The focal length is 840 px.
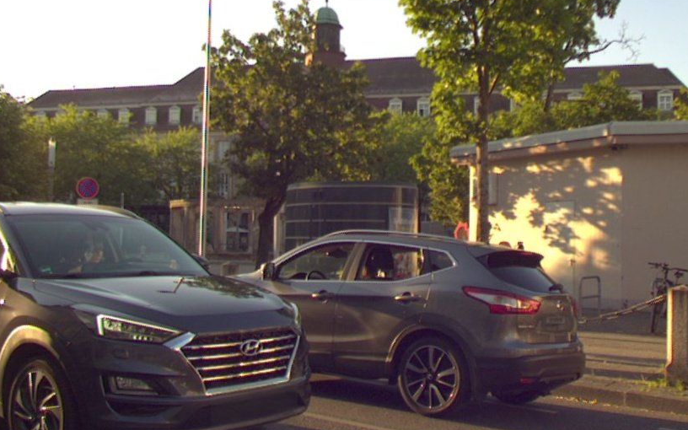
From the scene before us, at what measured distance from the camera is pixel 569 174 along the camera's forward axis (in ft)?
65.4

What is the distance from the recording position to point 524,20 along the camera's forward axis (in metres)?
10.9

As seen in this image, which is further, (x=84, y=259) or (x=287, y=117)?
(x=287, y=117)

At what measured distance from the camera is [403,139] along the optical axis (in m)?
71.7

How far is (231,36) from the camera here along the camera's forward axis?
22.3 metres

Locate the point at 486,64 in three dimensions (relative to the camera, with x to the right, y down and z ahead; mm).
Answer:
(1802, -1868, 10757)

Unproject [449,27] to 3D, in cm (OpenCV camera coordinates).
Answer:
(136, -237, 1092)

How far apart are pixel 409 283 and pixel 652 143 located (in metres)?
12.3

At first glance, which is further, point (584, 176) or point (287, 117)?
point (287, 117)

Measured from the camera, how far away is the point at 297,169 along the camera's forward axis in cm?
2170

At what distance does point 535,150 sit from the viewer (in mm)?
20346

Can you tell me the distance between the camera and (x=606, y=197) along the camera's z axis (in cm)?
1893

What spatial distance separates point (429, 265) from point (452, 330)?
152 cm

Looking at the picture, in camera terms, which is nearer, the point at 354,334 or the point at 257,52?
the point at 354,334

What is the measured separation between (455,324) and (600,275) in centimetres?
1284

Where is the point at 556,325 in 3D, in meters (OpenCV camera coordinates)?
(1.81, 0.91, 7.23)

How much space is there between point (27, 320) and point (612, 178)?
15.9 meters

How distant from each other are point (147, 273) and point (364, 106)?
1767 cm

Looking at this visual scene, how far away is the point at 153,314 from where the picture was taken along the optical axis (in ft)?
15.5

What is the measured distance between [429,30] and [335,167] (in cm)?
1201

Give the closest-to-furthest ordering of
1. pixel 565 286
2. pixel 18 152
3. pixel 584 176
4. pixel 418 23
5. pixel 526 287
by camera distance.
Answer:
1. pixel 526 287
2. pixel 565 286
3. pixel 418 23
4. pixel 584 176
5. pixel 18 152

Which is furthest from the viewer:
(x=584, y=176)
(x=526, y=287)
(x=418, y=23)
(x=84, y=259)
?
(x=584, y=176)

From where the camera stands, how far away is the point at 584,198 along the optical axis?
768 inches
